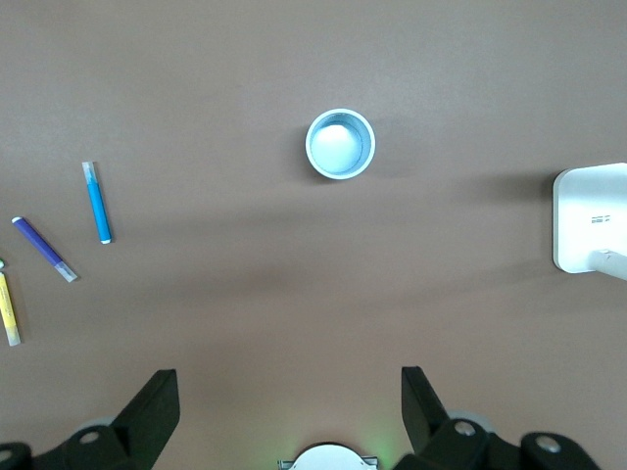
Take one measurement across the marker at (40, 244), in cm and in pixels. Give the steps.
Physical size ~ 13.1 cm
Edges: (15, 217), (73, 279)
Size in pixels = sqrt((73 - 15)**2 + (279 - 217)**2) = 85 px
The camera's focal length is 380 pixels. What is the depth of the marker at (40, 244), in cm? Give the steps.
Distance = focal length * physical size / size in pixels = 380 * 13.1 / 85 = 58.6 cm
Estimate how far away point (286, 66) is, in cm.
56.0
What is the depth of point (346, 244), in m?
0.62
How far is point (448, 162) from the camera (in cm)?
58.8
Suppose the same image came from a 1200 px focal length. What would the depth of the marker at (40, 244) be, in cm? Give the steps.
Distance = focal length * physical size / size in pixels = 1200 * 13.1 / 85 = 184.9 cm
